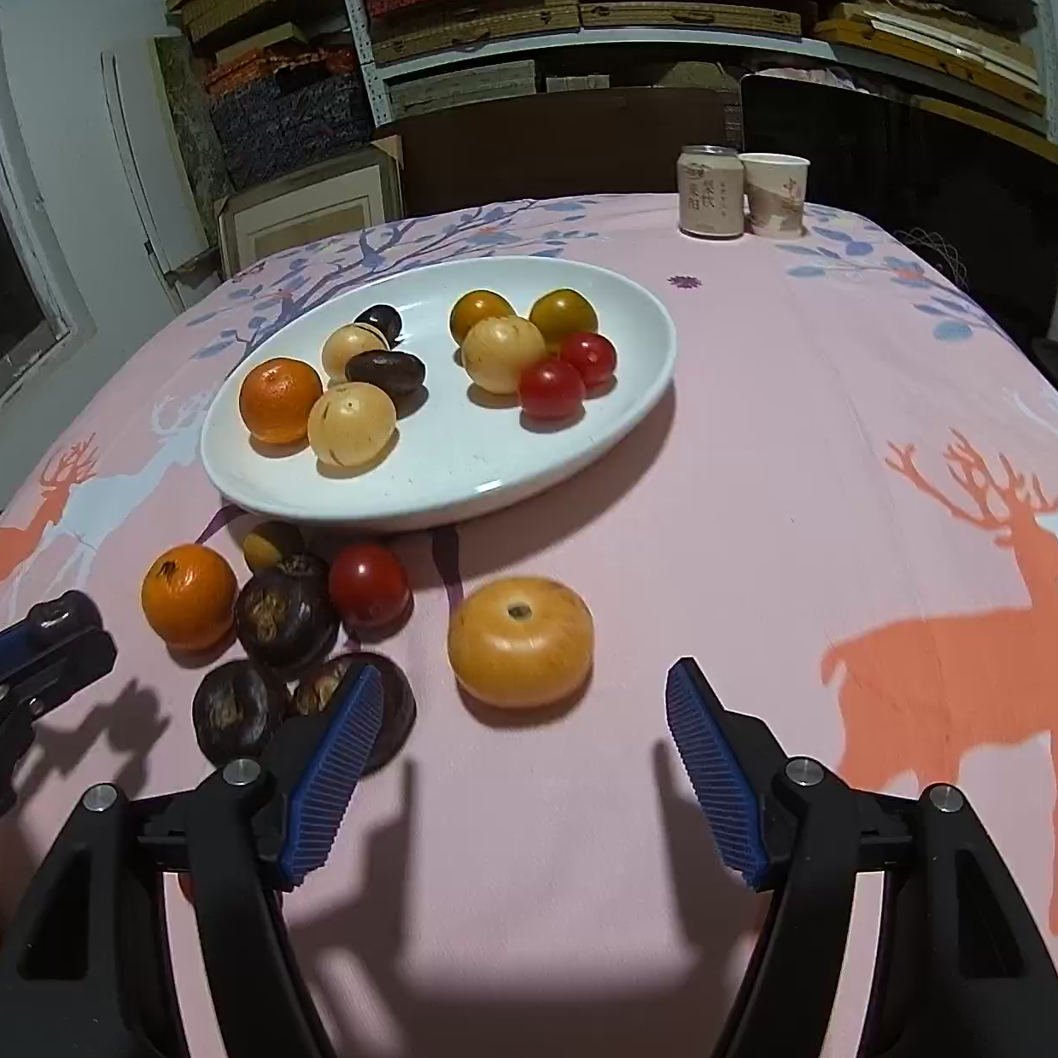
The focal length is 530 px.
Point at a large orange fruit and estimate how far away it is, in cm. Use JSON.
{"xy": [188, 585], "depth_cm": 17.3}
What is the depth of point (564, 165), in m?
1.070
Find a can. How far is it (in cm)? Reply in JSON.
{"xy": [710, 172], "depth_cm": 37.6}
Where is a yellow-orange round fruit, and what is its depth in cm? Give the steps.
Pixel: (520, 643)
Endpoints: (447, 642), (593, 642)
Apparent span = 593 - 447 = 146 px
True span ≈ 4.2 cm
Distance from the camera = focal length * true span / apparent span = 530 * 4.2 / 146 = 15.2 cm
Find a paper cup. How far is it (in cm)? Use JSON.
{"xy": [776, 180], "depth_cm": 36.9}
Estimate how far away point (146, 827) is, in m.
0.061
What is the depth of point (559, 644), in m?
0.145
